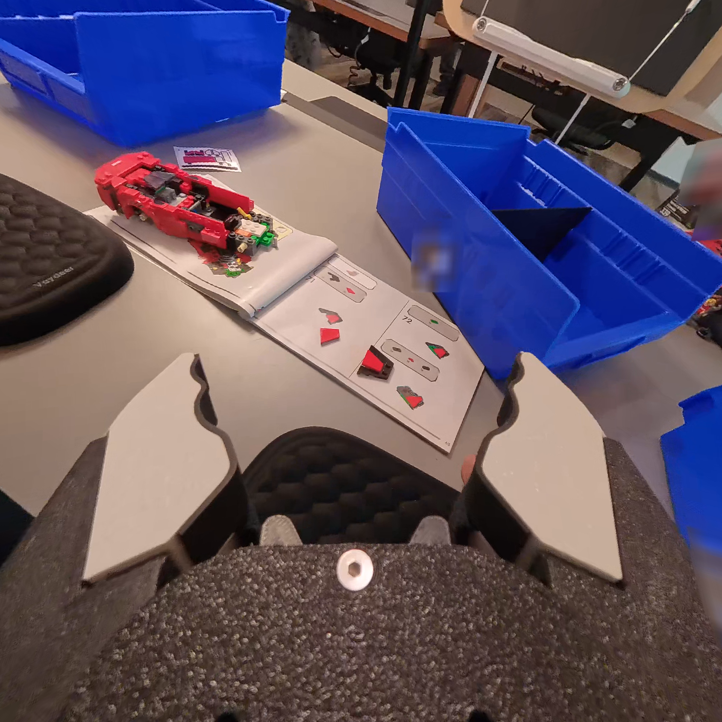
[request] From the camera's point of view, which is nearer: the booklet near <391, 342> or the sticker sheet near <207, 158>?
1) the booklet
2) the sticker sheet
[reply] 1
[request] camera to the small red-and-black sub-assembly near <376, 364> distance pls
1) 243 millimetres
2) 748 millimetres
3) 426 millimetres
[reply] 1
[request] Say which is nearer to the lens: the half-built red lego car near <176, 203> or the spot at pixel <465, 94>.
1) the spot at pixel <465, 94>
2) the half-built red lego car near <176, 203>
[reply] 2
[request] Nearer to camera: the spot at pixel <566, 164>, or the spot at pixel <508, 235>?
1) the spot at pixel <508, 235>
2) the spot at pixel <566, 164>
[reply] 1
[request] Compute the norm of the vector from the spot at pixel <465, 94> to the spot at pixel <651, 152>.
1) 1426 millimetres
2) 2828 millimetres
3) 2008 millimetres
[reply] 1
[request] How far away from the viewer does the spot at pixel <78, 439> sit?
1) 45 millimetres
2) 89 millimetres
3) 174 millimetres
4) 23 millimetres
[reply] 3
